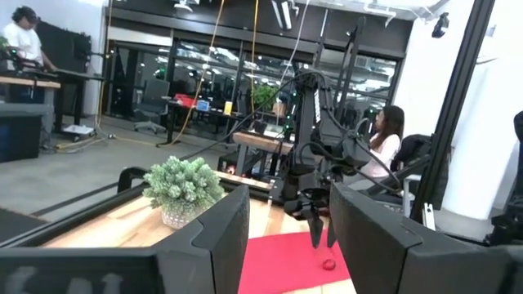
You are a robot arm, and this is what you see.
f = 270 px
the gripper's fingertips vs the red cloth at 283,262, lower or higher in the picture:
higher
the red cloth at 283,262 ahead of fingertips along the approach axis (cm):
29.1
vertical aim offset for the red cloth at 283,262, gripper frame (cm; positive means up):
-30.7
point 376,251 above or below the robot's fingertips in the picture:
below
